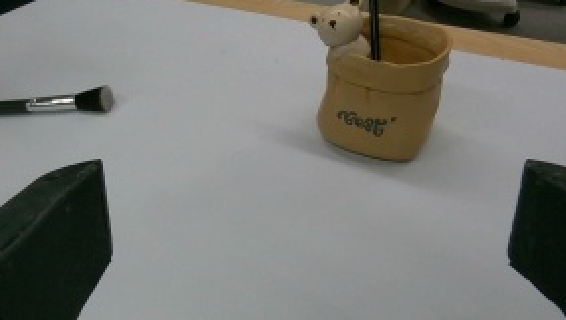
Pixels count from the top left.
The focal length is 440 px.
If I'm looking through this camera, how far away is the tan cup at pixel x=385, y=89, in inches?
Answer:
10.5 inches
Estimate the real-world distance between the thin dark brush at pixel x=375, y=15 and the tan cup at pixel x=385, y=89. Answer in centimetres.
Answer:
6.4 centimetres
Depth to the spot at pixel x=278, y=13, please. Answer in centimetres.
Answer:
56.6 centimetres
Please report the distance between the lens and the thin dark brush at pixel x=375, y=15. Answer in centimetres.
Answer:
29.7 centimetres
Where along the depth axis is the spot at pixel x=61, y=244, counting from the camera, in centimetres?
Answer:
7.2 centimetres
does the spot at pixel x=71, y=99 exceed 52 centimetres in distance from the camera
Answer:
no
